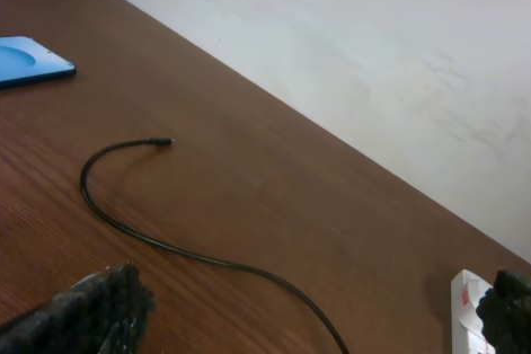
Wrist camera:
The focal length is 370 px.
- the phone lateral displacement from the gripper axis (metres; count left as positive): 0.314
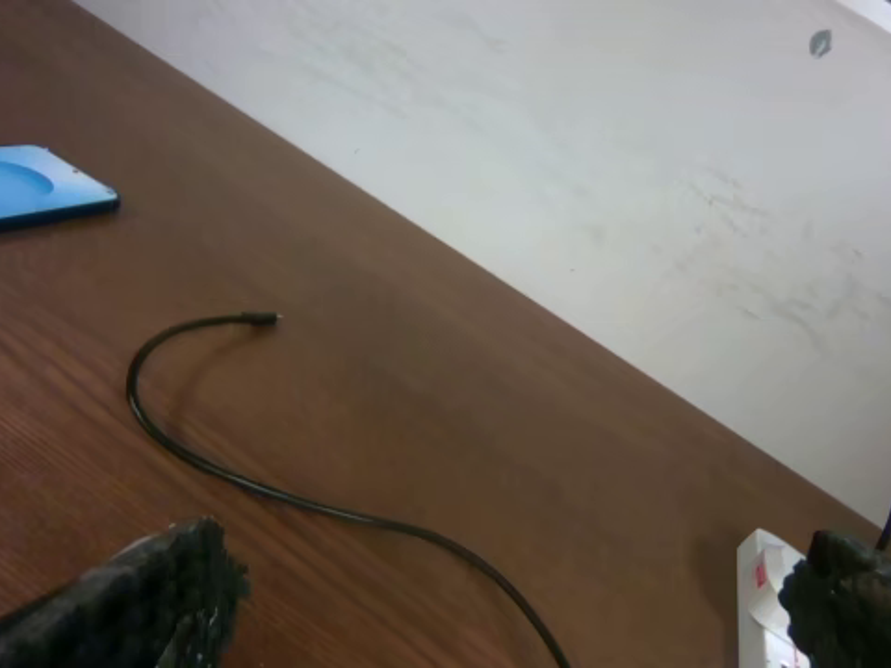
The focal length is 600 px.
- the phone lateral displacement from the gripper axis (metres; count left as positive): 0.314
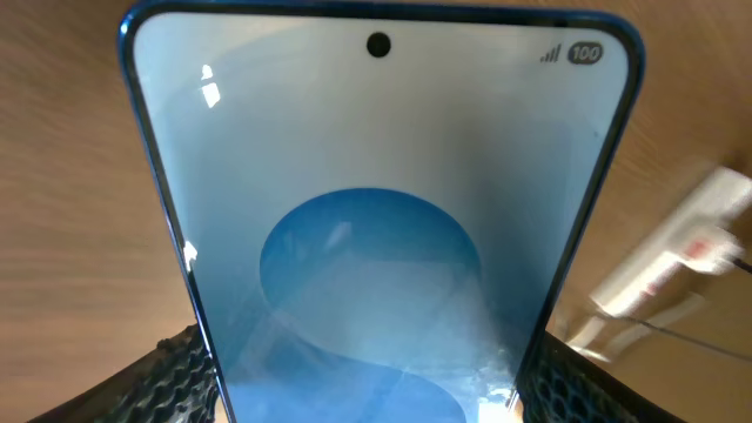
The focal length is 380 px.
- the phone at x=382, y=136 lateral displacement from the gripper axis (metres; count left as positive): -0.002
